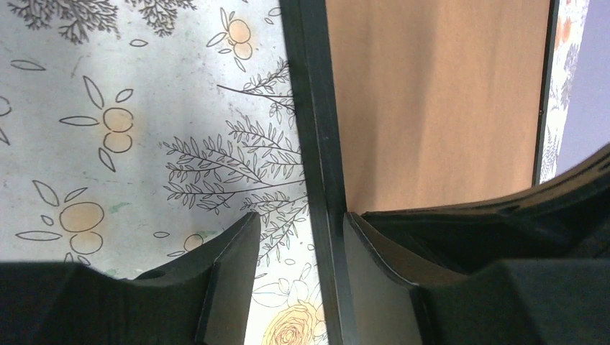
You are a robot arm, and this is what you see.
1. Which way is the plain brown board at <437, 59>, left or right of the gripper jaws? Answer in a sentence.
Aligning the TCP with the plain brown board at <437, 59> requires a shift to the right.
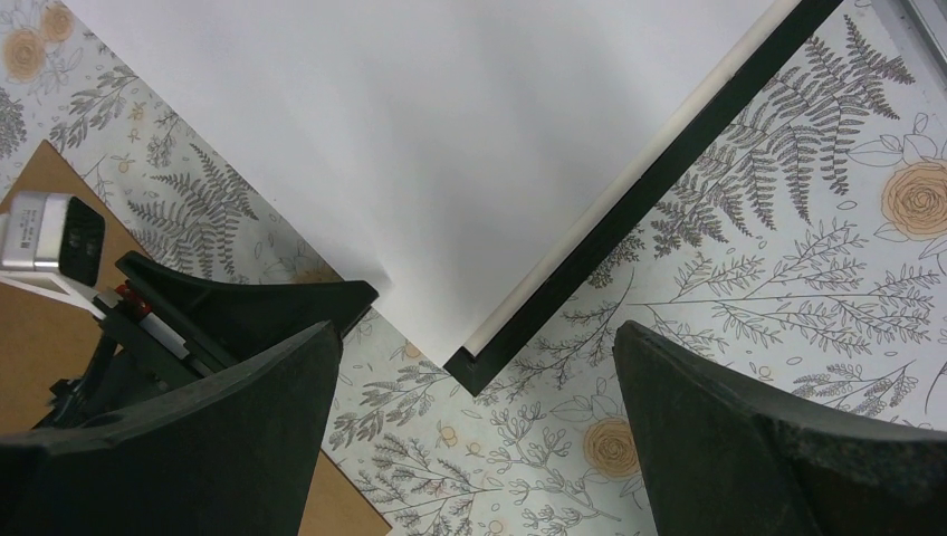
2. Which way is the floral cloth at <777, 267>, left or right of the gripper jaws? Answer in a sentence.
Aligning the TCP with the floral cloth at <777, 267> requires a shift to the right.
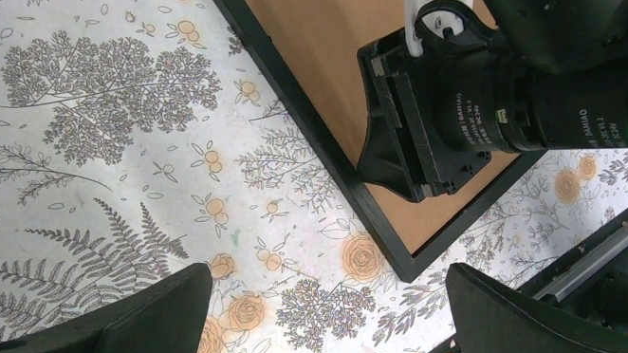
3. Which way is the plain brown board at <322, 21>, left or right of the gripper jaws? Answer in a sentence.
Aligning the TCP with the plain brown board at <322, 21> requires a shift to the left.
